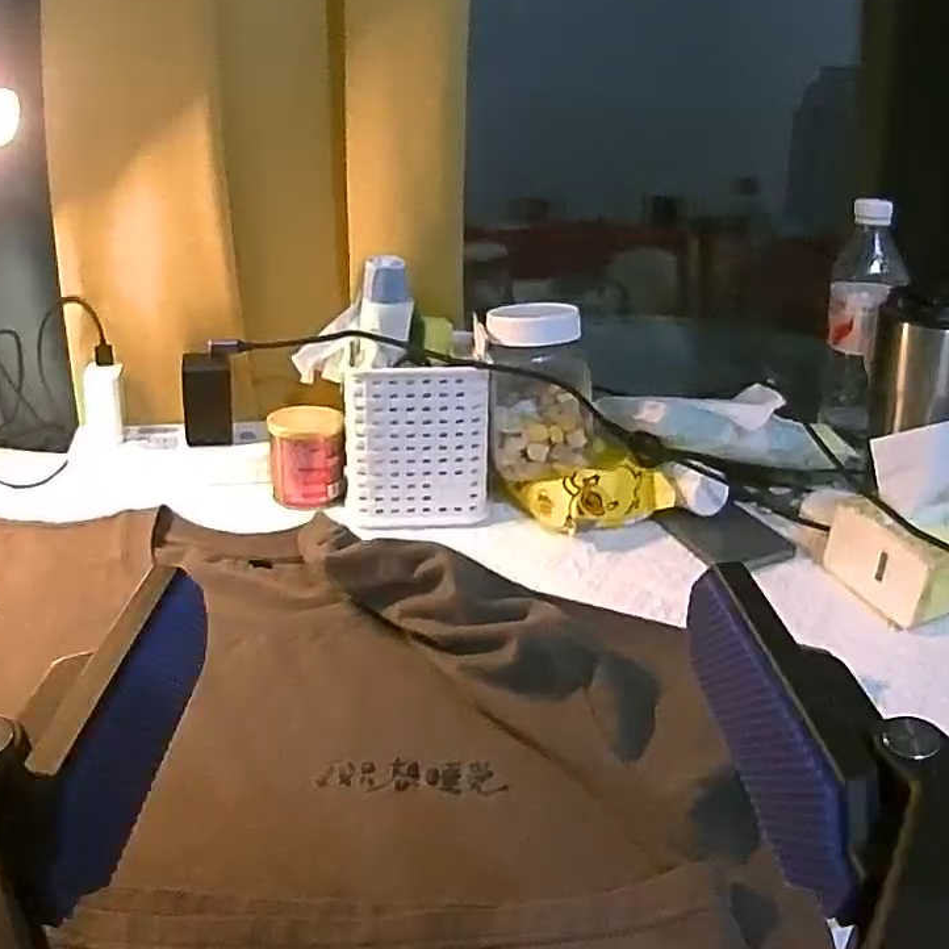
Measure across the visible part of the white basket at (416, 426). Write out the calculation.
True span ≈ 9.4 cm
Edge pixels: (346, 447), (486, 447)
Apparent span = 486 − 346 = 140 px
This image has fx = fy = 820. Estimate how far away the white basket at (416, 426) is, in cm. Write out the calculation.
Depth = focal length × true span ÷ apparent span = 820 × 9.4 ÷ 140 = 55.1 cm
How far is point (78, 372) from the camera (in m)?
0.622
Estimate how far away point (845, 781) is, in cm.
6.7
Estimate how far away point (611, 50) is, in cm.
83.3
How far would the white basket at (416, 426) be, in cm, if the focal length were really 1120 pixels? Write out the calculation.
Depth = focal length × true span ÷ apparent span = 1120 × 9.4 ÷ 140 = 75.2 cm
